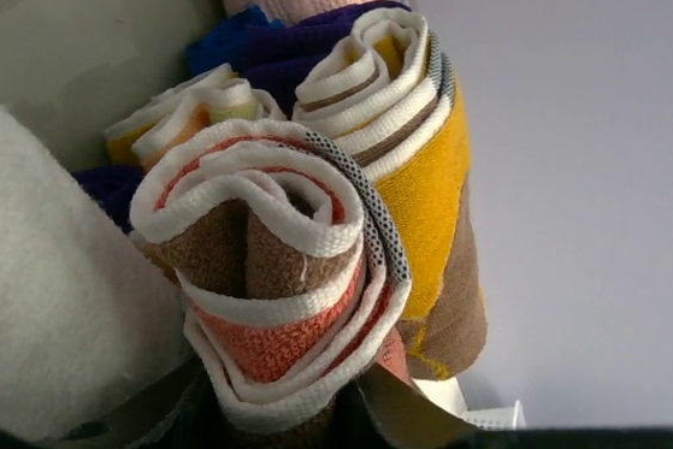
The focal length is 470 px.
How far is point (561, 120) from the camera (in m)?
0.40
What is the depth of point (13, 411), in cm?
7.7
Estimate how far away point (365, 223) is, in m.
0.10
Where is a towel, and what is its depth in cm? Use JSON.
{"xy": [384, 96], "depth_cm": 14.8}
